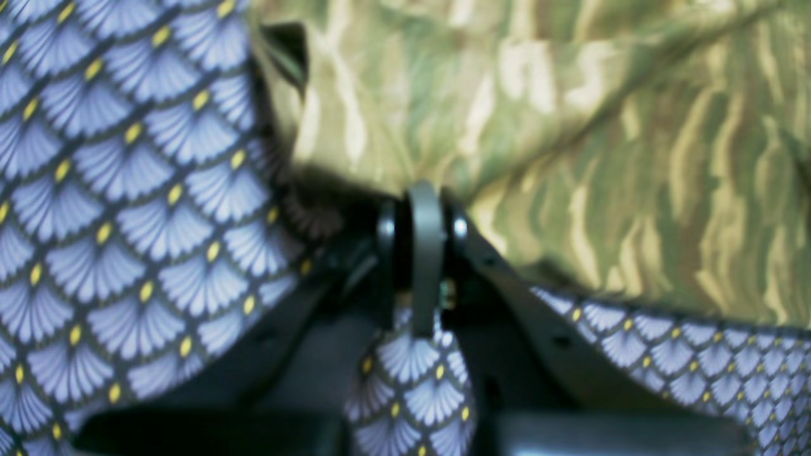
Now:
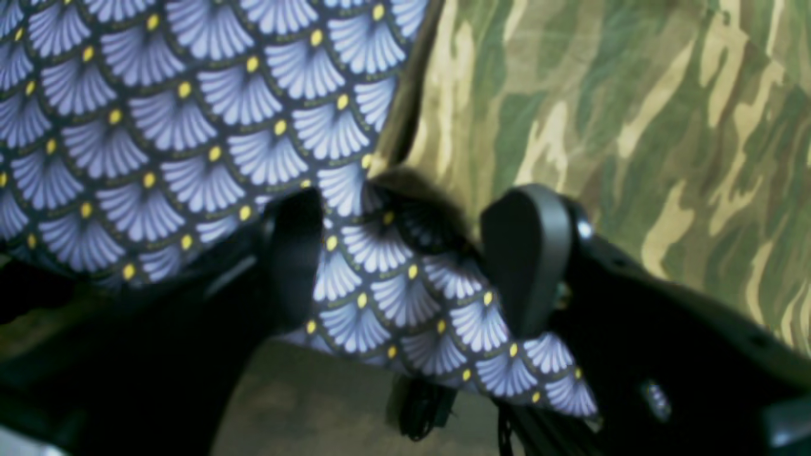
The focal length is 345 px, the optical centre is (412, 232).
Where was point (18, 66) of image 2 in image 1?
out of view
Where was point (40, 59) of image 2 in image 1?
out of view
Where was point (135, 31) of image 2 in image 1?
out of view
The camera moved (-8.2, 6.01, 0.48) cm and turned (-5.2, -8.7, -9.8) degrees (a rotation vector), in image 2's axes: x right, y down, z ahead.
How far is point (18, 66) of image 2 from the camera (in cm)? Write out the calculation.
Match in image 1: out of view, so can't triangulate
Depth by eye ≈ 13.2 cm
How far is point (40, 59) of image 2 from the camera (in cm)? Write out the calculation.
Match in image 1: out of view, so can't triangulate
Depth by eye ≈ 13.3 cm
